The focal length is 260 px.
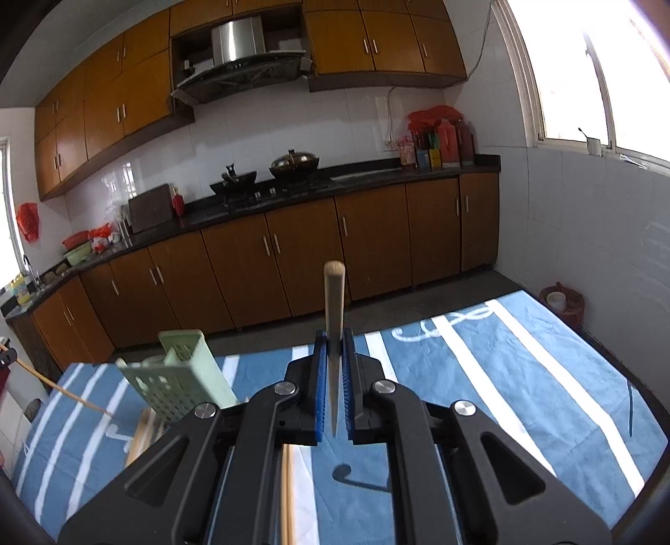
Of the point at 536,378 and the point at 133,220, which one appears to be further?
the point at 133,220

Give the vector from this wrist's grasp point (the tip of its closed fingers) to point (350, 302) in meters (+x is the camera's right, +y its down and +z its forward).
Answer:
(0.104, 0.160, 1.569)

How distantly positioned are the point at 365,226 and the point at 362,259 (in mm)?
202

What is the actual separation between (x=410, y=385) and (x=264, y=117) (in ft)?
6.21

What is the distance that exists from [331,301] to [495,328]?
423mm

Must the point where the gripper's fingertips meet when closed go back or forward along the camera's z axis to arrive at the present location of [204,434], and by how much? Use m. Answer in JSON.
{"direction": "back", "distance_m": 0.074}

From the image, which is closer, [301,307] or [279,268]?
[279,268]

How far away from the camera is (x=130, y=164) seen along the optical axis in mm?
1482

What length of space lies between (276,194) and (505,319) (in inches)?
52.25

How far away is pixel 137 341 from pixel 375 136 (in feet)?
7.82

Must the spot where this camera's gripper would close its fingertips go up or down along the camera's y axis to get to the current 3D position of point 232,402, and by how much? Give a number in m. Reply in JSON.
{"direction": "down", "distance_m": 0.143}

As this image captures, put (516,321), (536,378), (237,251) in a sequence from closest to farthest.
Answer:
(536,378) → (516,321) → (237,251)

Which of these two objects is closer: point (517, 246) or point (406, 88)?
point (517, 246)

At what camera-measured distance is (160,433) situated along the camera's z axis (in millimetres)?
274

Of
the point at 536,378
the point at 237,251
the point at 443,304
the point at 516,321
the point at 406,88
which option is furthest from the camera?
the point at 406,88

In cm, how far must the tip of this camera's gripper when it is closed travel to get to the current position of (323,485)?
21.7

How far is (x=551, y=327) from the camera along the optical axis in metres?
0.35

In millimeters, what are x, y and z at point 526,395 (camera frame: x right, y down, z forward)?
(265, 170, 254)

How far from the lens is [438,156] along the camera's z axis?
5.366 ft

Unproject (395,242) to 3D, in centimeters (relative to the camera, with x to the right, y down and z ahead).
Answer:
(36.1, -17.8, 150.7)

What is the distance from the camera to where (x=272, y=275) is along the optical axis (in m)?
1.46

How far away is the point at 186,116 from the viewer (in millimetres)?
1340

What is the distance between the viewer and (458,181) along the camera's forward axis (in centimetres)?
140.8

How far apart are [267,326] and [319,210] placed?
2.690ft

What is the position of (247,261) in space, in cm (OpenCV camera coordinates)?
(-49.1, -6.3, 139.7)

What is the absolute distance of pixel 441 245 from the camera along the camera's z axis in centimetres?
156.4

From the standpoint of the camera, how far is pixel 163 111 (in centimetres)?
111.4
